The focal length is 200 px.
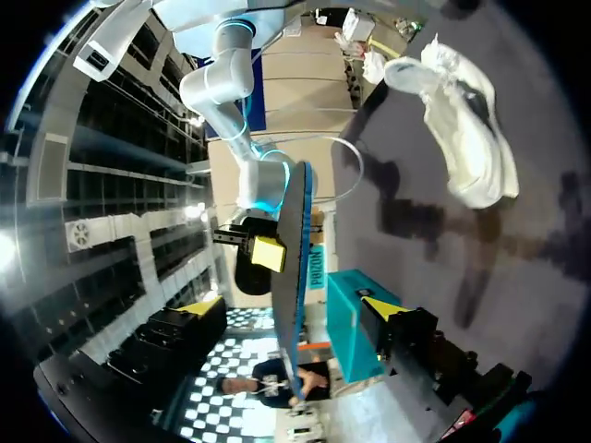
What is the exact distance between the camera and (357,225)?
30.91 inches

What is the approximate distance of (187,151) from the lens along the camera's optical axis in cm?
663.4

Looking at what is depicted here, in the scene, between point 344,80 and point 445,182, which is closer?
point 445,182

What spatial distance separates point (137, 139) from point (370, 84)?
598.2 cm

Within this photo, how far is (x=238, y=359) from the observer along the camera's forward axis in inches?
224.15

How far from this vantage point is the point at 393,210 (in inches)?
19.60

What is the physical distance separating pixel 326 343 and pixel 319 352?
24.8 cm

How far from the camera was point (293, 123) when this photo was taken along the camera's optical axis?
2059 mm

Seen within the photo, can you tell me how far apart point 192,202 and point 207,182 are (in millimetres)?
1020

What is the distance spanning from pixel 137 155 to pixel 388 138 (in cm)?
593.8

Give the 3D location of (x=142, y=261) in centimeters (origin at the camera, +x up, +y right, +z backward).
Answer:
(-100.4, -427.8, -425.0)

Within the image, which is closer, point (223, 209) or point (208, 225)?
point (223, 209)

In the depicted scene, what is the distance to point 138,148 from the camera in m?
3.785

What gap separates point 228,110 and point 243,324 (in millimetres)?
8290

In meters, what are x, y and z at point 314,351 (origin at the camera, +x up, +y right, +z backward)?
(-2.001, 0.330, -2.657)

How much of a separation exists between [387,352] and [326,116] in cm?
246.1

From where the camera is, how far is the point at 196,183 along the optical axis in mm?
7015

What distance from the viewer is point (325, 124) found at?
209.2 centimetres

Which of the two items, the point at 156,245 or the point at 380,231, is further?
the point at 156,245

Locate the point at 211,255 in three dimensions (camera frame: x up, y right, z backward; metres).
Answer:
(-1.193, -3.367, -7.491)

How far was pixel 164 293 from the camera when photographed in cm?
490.0

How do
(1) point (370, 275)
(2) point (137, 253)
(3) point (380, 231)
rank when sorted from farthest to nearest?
1. (2) point (137, 253)
2. (1) point (370, 275)
3. (3) point (380, 231)

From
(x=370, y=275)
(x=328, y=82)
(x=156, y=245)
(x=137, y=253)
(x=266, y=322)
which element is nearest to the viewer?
(x=370, y=275)
